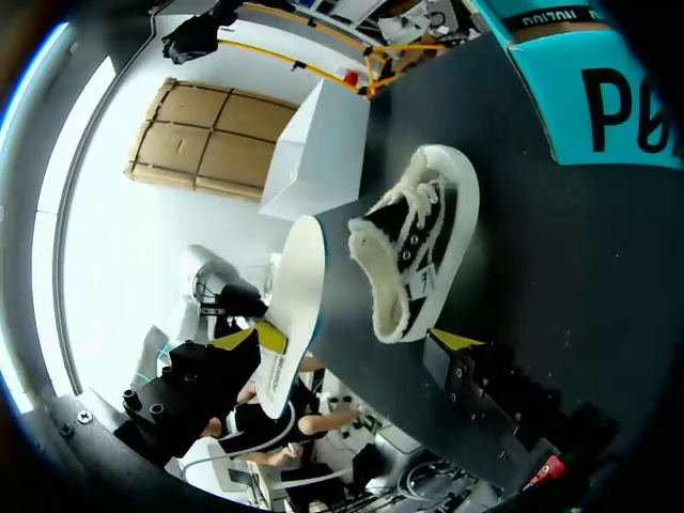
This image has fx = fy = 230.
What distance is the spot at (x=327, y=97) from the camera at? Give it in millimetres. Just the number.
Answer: 425
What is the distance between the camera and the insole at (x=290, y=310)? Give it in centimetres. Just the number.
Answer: 21.6
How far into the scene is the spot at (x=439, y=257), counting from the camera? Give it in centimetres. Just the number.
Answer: 22.8
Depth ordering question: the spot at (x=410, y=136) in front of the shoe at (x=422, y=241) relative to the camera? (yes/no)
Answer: no
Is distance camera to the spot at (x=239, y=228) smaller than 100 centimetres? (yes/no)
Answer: no
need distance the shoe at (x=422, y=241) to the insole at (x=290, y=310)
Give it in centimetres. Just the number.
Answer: 15.0
